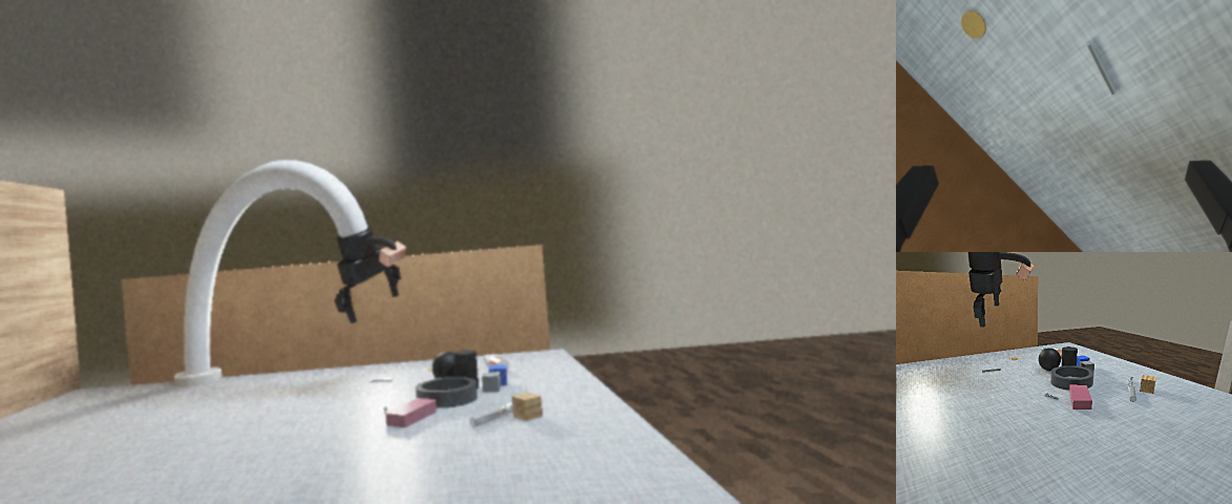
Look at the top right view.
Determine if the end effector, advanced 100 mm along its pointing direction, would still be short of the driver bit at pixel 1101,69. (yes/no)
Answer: yes
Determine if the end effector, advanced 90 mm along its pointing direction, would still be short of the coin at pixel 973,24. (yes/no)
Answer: yes
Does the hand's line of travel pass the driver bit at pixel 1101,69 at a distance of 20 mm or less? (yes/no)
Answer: no
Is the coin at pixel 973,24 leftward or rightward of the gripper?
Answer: Relative to the end effector, the coin at pixel 973,24 falls on the left.
